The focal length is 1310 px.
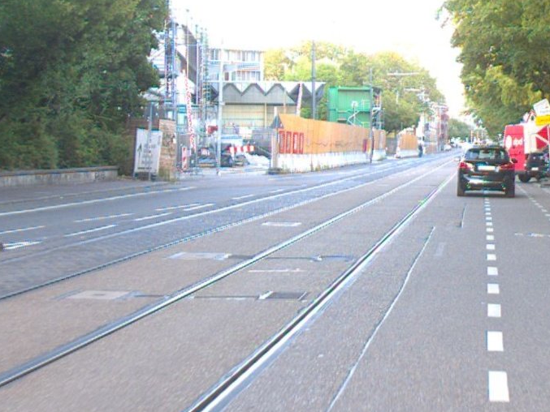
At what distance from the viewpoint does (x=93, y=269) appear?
15.3 meters

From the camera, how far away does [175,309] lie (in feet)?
38.5

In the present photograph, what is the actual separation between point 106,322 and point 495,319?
3.23 m

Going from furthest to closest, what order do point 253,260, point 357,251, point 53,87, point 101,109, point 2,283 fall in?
point 101,109
point 53,87
point 357,251
point 253,260
point 2,283

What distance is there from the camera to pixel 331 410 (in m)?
7.36

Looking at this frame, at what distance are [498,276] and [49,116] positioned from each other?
34.4 meters

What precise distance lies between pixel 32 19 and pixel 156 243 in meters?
24.5

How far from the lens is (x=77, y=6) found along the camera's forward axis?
4050cm

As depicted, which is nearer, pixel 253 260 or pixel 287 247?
pixel 253 260

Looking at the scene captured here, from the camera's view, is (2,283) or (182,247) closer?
(2,283)

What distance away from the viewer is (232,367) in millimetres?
8683

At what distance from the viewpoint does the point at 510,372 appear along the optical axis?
337 inches

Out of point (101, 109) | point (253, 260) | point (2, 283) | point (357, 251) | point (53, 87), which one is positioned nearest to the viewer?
point (2, 283)

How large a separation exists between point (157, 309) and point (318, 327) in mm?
1836

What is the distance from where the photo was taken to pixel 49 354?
937 centimetres

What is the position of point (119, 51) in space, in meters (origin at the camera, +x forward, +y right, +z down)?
(54.39, -6.28, -6.03)

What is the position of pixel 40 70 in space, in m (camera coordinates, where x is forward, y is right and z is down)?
(43.35, -7.50, -4.19)

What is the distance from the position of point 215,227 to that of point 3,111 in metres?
23.7

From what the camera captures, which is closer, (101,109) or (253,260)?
(253,260)

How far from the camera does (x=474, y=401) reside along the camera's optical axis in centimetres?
762

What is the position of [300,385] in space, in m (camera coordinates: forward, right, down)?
(8.06, 0.16, 1.04)

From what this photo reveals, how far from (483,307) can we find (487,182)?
27919mm

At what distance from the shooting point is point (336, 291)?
43.3 ft
